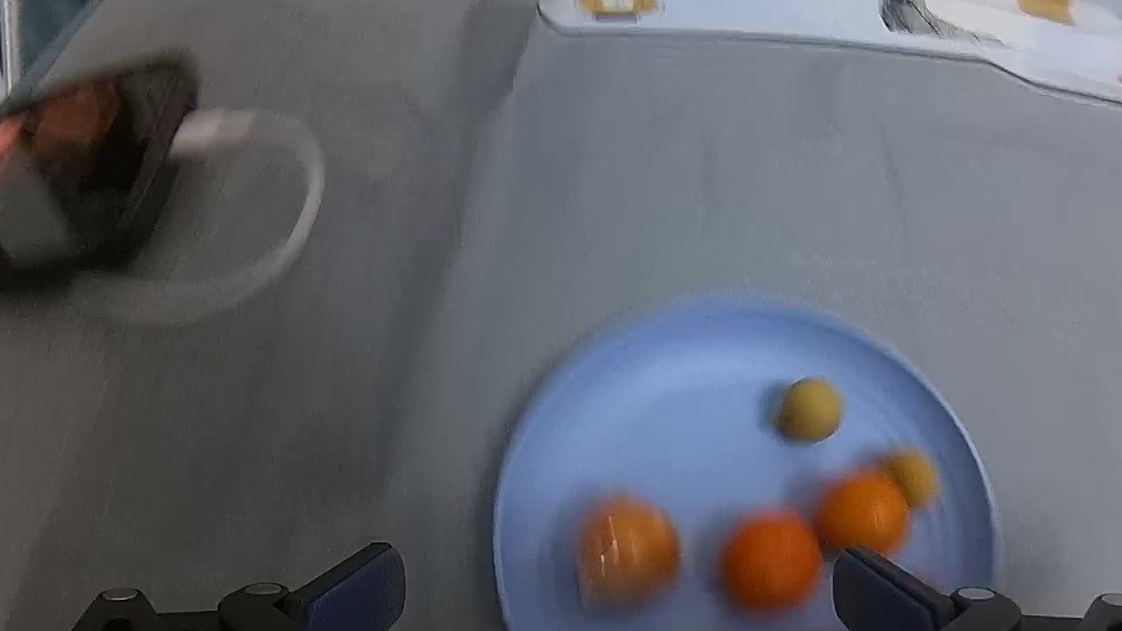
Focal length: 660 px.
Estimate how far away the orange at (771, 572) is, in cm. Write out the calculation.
Physical size ≈ 3.6 cm
Opposite edges: (771, 511), (771, 610)
Apparent size = 610 - 511 = 99 px
Distance from the camera = focal length · physical size / apparent size = 660 · 3.6 / 99 = 24.0 cm
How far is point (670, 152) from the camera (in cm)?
35.2
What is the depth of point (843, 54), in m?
0.403
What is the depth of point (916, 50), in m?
0.410
